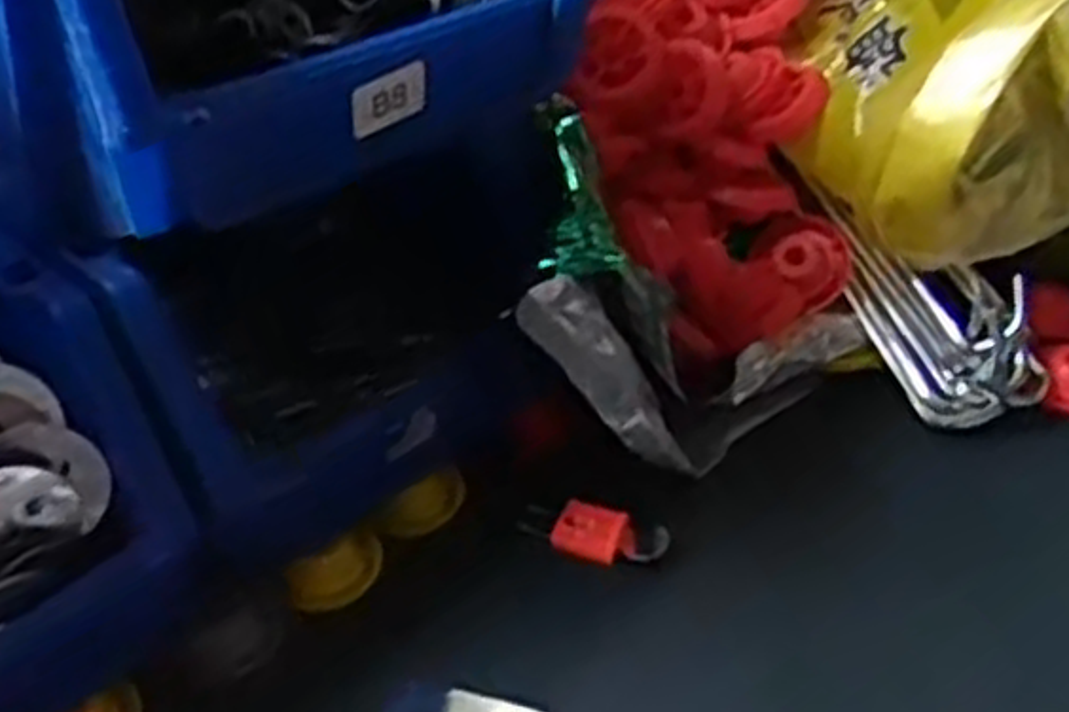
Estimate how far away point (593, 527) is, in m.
0.543
